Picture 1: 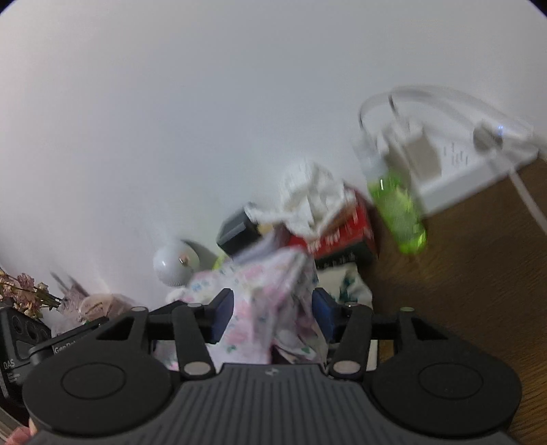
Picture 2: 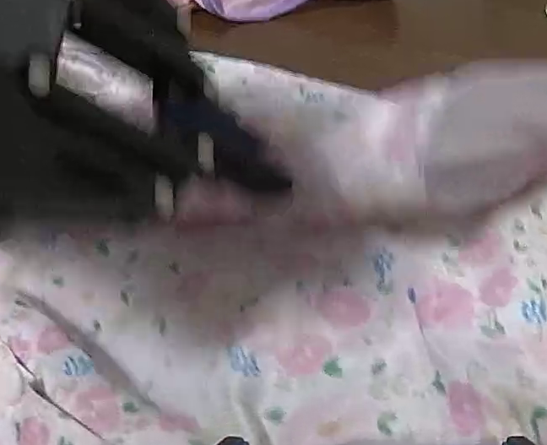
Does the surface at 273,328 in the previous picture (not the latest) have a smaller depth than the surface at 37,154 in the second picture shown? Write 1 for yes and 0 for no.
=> 1
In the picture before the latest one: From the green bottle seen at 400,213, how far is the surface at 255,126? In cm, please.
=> 18.4 cm
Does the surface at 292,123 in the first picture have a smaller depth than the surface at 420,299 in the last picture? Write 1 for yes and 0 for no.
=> 0
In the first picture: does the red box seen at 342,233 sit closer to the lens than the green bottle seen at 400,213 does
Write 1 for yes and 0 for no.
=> 0
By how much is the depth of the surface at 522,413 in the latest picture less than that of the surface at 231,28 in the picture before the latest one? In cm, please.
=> 4.7 cm
